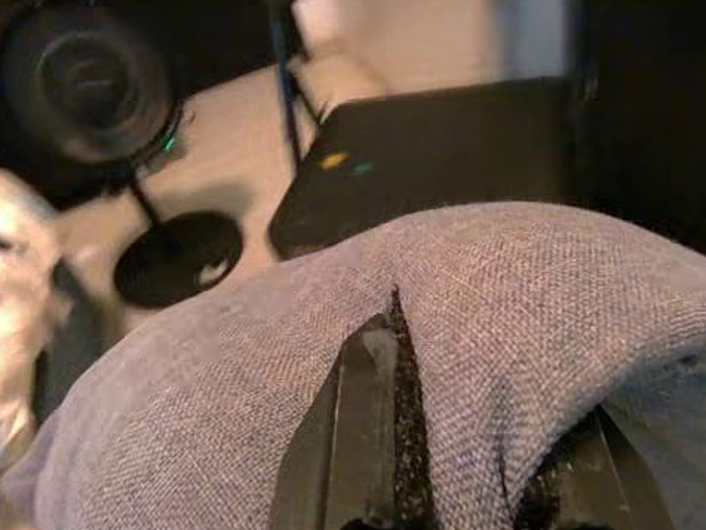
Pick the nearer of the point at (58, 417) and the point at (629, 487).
the point at (629, 487)
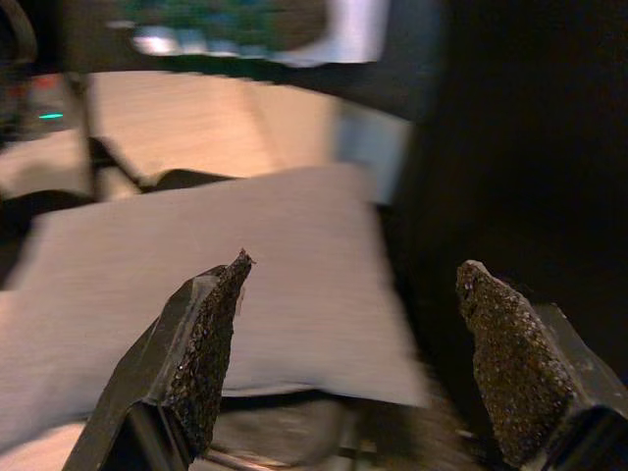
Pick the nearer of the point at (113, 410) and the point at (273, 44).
the point at (113, 410)
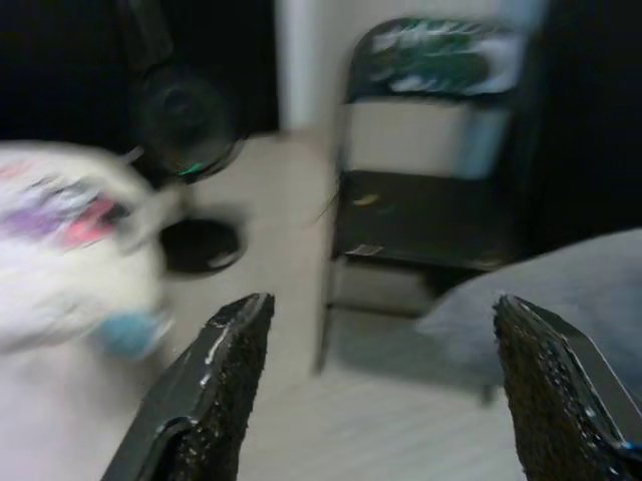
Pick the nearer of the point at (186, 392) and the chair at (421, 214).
the point at (186, 392)
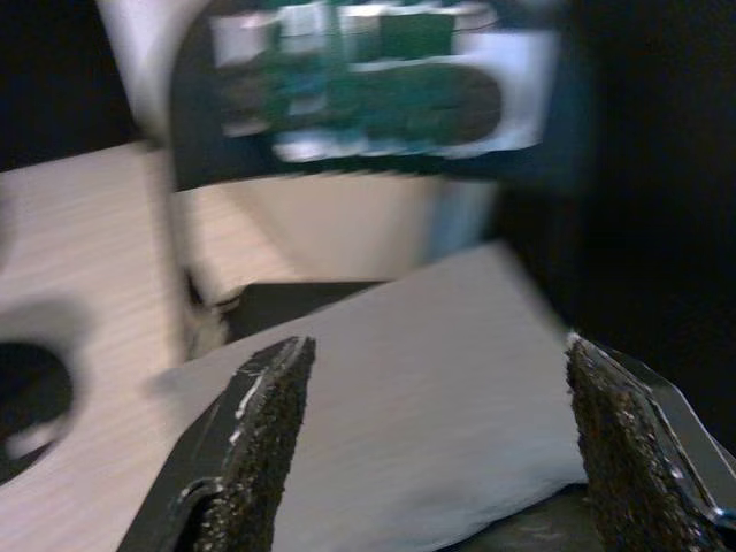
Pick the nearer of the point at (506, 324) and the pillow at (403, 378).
the pillow at (403, 378)
